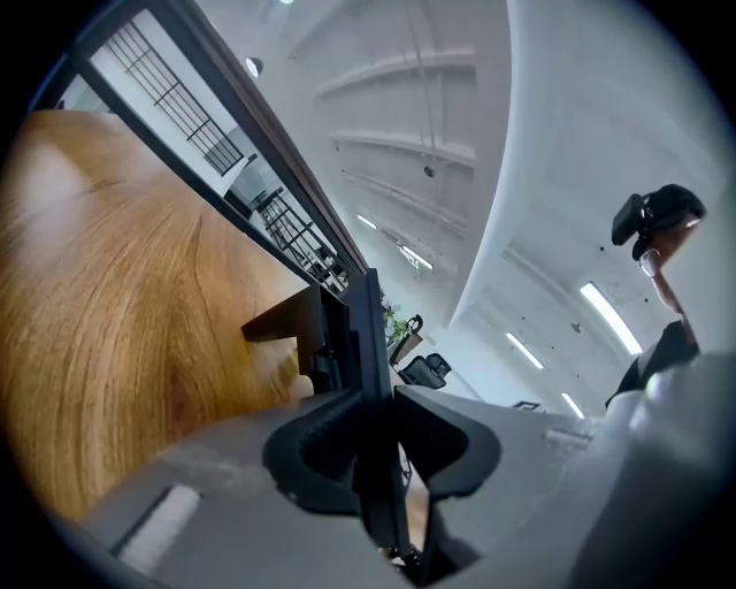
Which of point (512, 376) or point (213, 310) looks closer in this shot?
point (213, 310)

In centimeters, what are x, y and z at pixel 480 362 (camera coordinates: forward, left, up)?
(403.1, -285.0, -172.3)

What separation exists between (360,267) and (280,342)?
653mm

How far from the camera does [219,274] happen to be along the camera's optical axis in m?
0.171

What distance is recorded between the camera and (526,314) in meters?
3.117

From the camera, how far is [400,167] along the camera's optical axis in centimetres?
319.4

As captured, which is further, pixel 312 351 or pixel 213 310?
pixel 213 310

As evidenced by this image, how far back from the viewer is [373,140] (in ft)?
9.932

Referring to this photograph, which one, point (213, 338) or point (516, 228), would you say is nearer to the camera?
point (213, 338)

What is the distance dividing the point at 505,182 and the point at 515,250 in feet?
6.608

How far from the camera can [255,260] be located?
304 mm

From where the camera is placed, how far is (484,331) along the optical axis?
170.54 inches

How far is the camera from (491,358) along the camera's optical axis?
3988 mm

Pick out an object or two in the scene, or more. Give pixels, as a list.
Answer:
- handset (366,327)

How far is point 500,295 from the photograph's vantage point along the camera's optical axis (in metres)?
3.484

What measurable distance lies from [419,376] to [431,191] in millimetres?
3370

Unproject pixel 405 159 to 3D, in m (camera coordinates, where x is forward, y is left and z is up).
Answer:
(2.915, -0.659, 2.786)

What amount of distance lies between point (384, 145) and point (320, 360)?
4360mm
